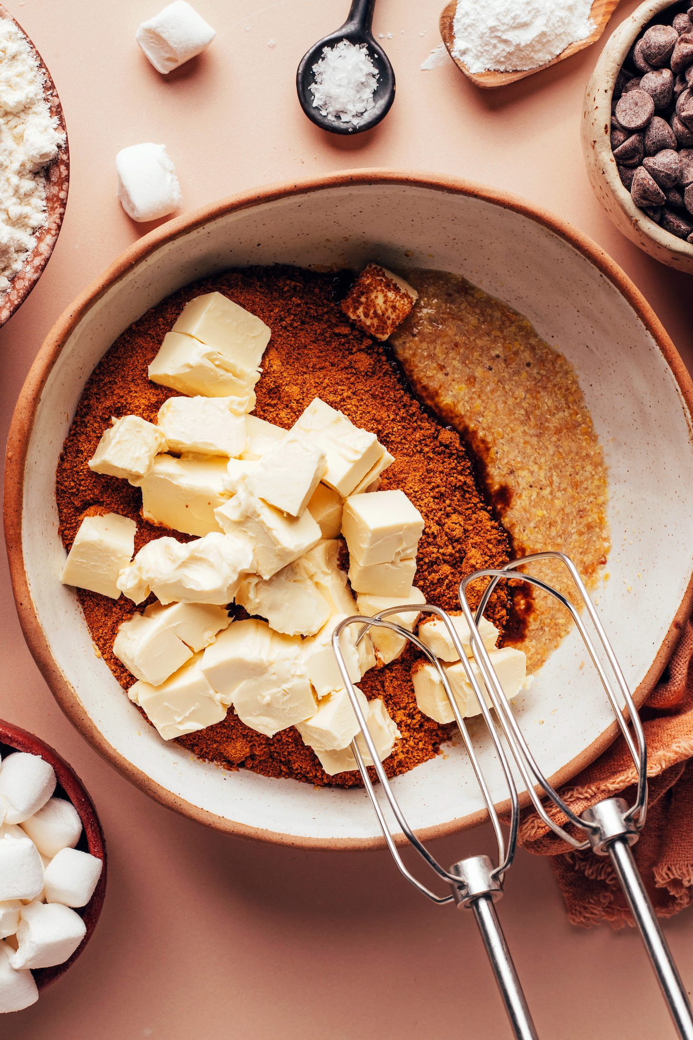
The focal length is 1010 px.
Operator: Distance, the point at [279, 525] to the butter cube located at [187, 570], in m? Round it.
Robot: 0.04
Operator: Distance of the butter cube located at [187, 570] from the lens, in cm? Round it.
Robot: 34
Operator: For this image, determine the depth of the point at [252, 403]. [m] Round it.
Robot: 0.36
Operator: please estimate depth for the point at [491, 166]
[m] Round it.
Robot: 0.40
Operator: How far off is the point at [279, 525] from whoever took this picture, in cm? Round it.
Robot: 34
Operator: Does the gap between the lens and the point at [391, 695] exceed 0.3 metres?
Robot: yes
